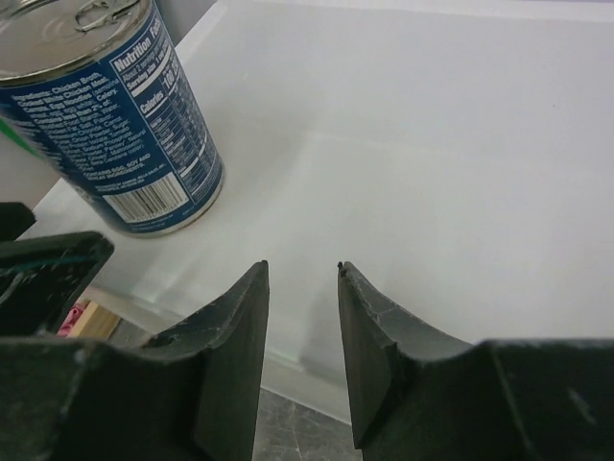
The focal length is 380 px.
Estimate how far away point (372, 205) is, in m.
0.21
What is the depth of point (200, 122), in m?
0.21
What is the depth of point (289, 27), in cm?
31.3
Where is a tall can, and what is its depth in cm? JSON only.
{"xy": [97, 93], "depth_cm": 14.6}
